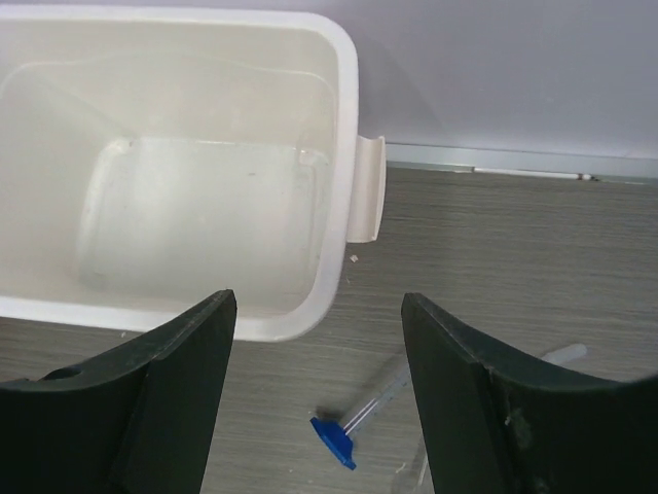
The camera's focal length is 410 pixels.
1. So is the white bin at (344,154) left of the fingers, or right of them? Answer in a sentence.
From the hand's current position, the white bin at (344,154) is to the right.
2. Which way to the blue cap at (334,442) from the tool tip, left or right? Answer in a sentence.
To bring the tool in line with the blue cap at (334,442), nudge it right.
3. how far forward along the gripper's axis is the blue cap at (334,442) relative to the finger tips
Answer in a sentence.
In the gripper's forward direction, the gap from the tips to the blue cap at (334,442) measures 2.3 centimetres.
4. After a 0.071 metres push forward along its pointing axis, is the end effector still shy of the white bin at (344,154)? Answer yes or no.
yes
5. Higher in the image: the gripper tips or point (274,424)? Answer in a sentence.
The gripper tips are higher in the image.
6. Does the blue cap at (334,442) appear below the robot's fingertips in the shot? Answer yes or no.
Yes.
